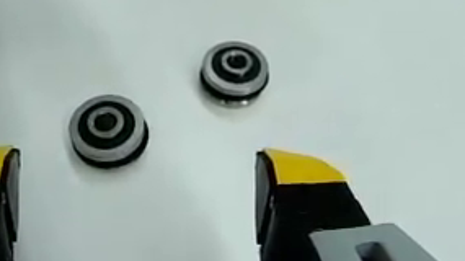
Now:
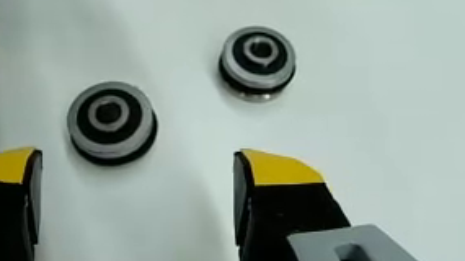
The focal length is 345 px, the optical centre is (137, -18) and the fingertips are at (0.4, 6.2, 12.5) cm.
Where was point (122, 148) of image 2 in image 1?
[118, 152]
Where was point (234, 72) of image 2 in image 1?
[213, 82]
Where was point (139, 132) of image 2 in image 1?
[133, 139]
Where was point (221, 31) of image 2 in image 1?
[201, 47]
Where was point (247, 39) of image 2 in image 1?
[224, 53]
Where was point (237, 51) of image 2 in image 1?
[216, 63]
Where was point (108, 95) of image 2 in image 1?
[104, 106]
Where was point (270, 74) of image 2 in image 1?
[245, 82]
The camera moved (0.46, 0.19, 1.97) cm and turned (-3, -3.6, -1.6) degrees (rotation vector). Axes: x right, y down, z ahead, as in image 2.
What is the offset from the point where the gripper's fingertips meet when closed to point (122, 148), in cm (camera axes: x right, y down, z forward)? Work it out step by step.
Same point in image 1: (118, 152)
Lens distortion: too large to triangulate
Estimated depth ≈ 14.1 cm
Right of the camera ≈ -0.7 cm
Down from the camera ≈ 7.4 cm
From the fingertips = (right, down, depth) − fingertips = (-0.7, 7.4, 14.1) − (0.4, 6.2, 12.5) = (-1.1, 1.2, 1.6) cm
If I closed now, would that point be between the fingertips? no
